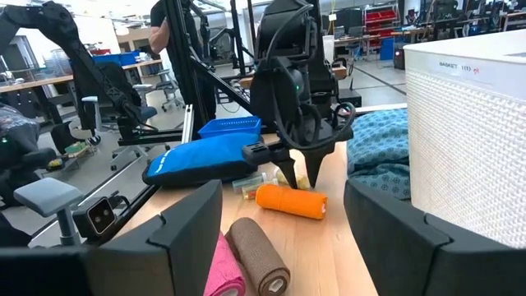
Query: Would a hand coming straight in from the right edge of the frame pass the orange roll at (302, 202)'s horizontal position before reaching the blue pouch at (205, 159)'s?
Result: yes
Query: If I tell someone to run a cable straight from the camera to one object, which needs more cable, the blue pouch or the brown textured roll at (255, 252)?
Result: the blue pouch
Query: Moving straight at a fixed speed, which of the brown textured roll at (255, 252) or the blue pouch would take the camera more seconds to touch?
Result: the blue pouch
Query: In a mirrored, selfie-style preview of this shot, which way from the orange roll at (302, 202) is the blue pouch: left or right?
Result: right
Query: If a waterline drawn on the image rose steadily from its bottom edge, which of the orange roll at (302, 202) or the brown textured roll at (255, 252) would it reach last?
Result: the orange roll
